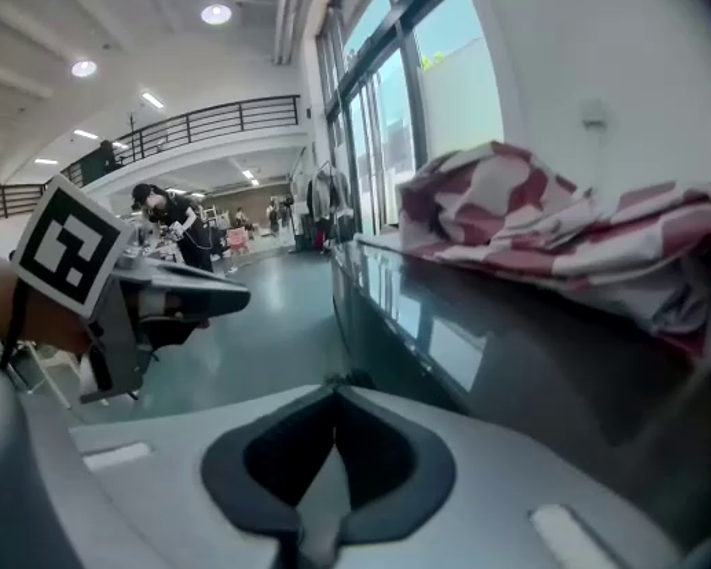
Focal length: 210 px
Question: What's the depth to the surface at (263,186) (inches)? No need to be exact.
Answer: 180 in.

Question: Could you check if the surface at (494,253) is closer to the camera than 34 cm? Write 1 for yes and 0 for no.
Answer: 1

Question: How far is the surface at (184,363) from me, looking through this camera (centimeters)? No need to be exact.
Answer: That's 125 cm.

